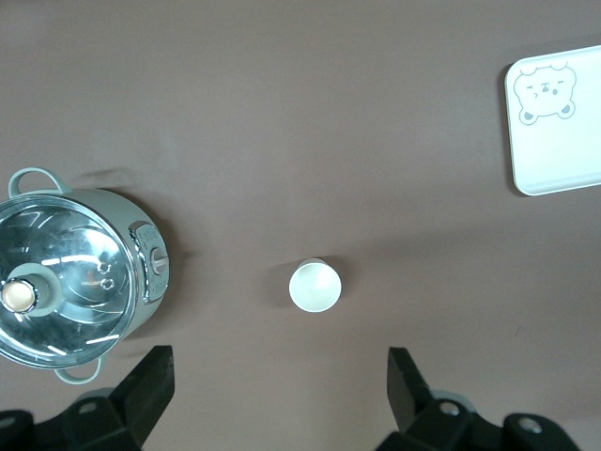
In this picture, how far from the camera is the pot seen at (x=76, y=276)? No need to be exact.
=> About 53 centimeters.
Estimate the camera's range to the spot at pixel (x=225, y=341). No need to be exact.
=> About 64 centimeters.
How far apart are the spot at pixel (x=457, y=166) and the pot seen at (x=76, y=276) in real space, point to point? No need to be exact.
=> About 62 centimeters.
Taking depth into account, what's the distance between the spot at pixel (x=225, y=341) and the spot at pixel (x=298, y=240)? No need to be exact.
=> About 22 centimeters.
